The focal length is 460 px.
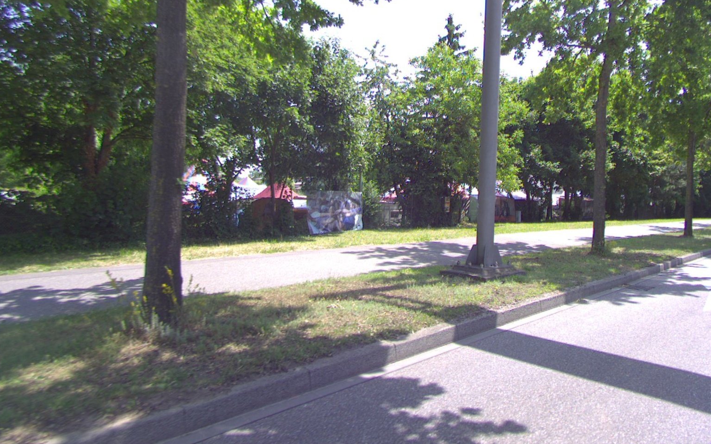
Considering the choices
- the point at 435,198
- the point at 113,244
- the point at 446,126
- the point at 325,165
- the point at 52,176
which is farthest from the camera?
the point at 446,126

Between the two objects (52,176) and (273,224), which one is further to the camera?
(273,224)

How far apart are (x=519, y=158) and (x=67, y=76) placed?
87.0ft

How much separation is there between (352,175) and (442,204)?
956cm

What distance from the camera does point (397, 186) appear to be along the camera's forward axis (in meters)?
24.3

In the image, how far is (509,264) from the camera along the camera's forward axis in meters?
8.60

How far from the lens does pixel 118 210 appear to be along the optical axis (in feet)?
40.0

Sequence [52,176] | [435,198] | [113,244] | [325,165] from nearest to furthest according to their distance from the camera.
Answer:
[52,176] < [113,244] < [325,165] < [435,198]

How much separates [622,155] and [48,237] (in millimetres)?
35953

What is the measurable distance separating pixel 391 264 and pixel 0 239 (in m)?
8.78

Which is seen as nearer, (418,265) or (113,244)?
(418,265)

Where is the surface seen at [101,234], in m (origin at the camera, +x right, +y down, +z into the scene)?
(-6.61, 0.31, 12.28)

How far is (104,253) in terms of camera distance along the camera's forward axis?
403 inches

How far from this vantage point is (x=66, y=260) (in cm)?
833

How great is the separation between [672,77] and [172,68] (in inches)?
565

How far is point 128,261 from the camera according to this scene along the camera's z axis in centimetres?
858

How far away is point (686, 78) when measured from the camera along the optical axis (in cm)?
1333

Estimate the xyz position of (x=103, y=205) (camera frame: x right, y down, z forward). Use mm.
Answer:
(-6478, -416, 12062)

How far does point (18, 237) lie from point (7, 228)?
2.20ft

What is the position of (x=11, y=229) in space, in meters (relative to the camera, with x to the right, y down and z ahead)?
(-8.20, 0.17, 11.28)

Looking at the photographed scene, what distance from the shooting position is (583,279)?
7.86m

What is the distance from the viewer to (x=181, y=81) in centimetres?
427

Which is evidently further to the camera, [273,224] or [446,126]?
[446,126]
